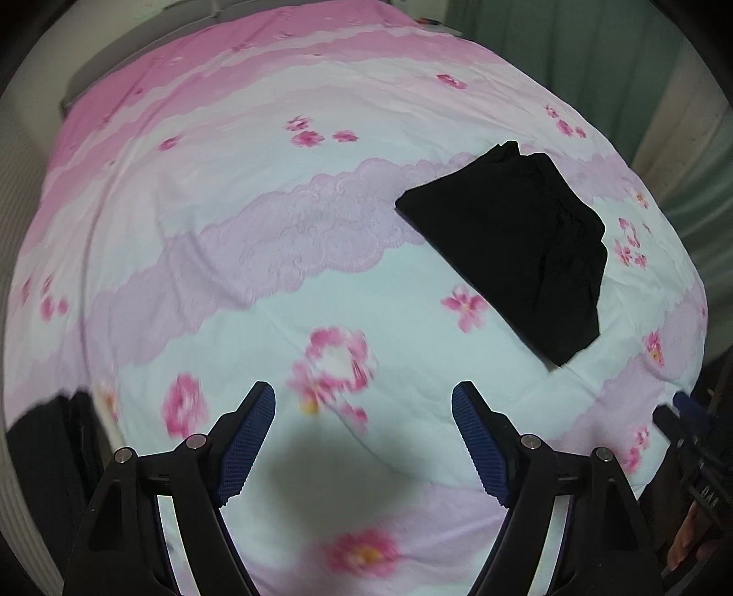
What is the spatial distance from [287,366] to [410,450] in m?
0.157

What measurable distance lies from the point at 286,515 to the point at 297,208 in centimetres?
37.6

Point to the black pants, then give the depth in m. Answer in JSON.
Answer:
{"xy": [509, 248], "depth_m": 0.345}

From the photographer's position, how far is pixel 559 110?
484 mm

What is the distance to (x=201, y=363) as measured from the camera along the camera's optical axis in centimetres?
29.5

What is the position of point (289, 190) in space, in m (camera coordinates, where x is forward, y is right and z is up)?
(0.361, -0.102, 0.169)

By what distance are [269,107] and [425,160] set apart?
13.47 inches

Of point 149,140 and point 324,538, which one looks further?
point 149,140

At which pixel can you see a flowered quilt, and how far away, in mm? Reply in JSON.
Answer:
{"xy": [257, 257], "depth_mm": 333}

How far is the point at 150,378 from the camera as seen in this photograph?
0.292m

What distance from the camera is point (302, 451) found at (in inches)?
10.52

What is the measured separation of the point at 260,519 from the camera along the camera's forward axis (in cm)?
24.6

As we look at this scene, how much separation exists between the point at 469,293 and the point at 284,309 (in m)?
0.216

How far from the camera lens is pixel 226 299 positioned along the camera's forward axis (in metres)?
0.318

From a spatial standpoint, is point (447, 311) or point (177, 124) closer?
point (447, 311)

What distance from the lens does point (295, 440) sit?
0.888 feet

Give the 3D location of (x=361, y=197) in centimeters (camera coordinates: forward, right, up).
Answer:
(35.9, -0.3, 15.3)

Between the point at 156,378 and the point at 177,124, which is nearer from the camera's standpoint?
the point at 156,378

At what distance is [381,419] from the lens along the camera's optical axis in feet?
0.913
